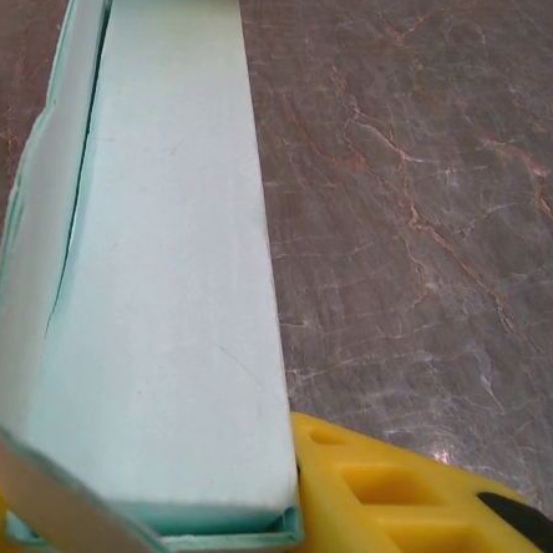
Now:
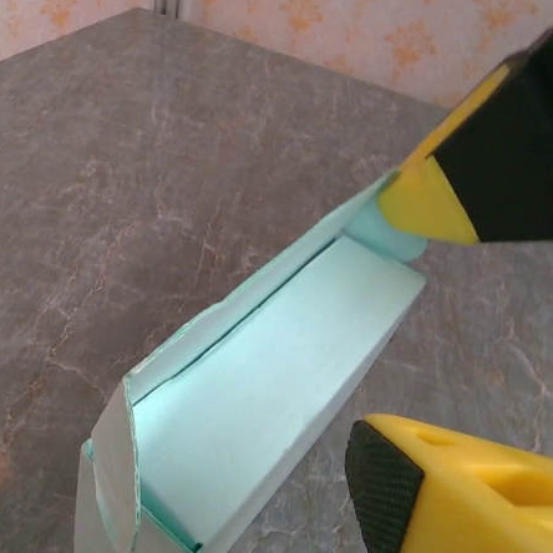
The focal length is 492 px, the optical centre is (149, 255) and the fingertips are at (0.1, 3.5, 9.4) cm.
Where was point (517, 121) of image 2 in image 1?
out of view
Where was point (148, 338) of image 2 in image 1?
out of view
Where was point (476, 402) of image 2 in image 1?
[346, 194]
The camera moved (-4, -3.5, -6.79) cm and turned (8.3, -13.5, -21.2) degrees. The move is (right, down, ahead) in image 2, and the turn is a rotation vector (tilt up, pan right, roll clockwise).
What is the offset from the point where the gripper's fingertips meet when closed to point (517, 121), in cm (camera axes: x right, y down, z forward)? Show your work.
Match in image 1: out of view, so can't triangulate
Depth by eye ~ 14.8 cm
Right of the camera = (x - centre x) * depth / focal length = (517 - 149) * 14.8 / 492 = 11.1 cm
Down from the camera = (y - centre y) * depth / focal length = (121 - 255) * 14.8 / 492 = -4.0 cm
From the fingertips = (right, down, depth) - fingertips = (11.1, -4.0, 14.8) - (0.1, 3.5, 9.4) = (11.0, -7.5, 5.4) cm
Is that point where the fingertips would close? no
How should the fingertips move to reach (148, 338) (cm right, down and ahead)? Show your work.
Match in image 1: out of view, so can't triangulate
Depth by eye ~ 29.6 cm
Right of the camera = (x - centre x) * depth / focal length = (148 - 149) * 29.6 / 492 = -0.1 cm
Down from the camera = (y - centre y) * depth / focal length = (338 - 255) * 29.6 / 492 = 5.0 cm
From the fingertips = (right, down, depth) - fingertips = (-0.1, 5.0, 29.6) - (0.1, 3.5, 9.4) = (-0.2, 1.5, 20.2) cm
Is that point where the fingertips would close? no
